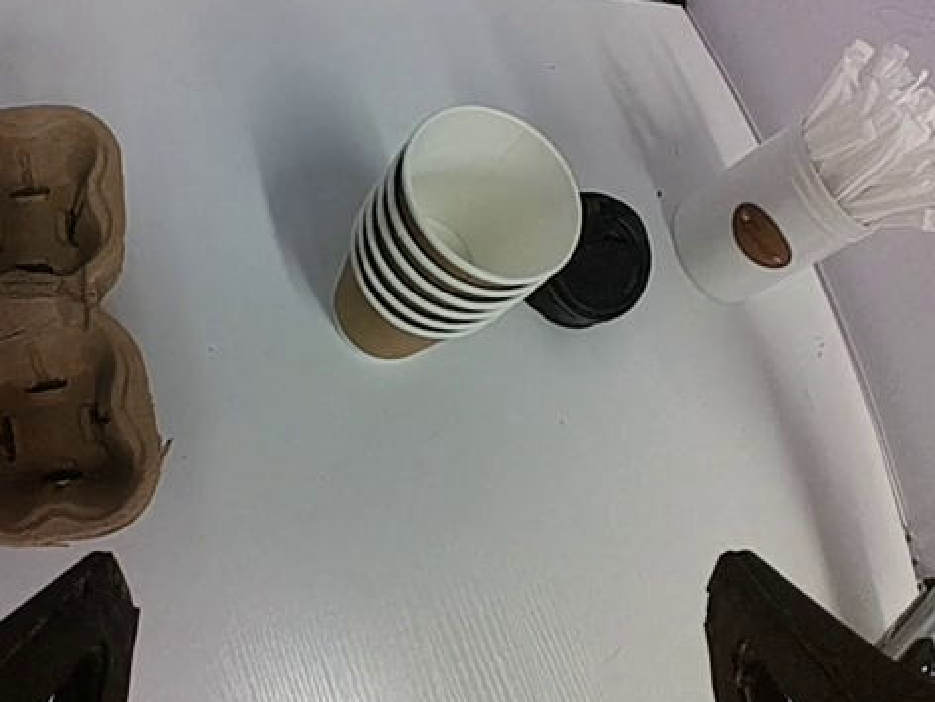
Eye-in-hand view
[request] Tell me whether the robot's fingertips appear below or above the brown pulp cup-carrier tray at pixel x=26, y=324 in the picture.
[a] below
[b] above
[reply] a
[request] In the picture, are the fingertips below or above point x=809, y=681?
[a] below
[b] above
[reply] b
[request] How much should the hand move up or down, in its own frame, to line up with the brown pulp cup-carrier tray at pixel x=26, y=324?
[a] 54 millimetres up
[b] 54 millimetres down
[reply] b
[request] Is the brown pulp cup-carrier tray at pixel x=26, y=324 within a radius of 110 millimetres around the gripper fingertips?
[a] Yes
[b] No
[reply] b
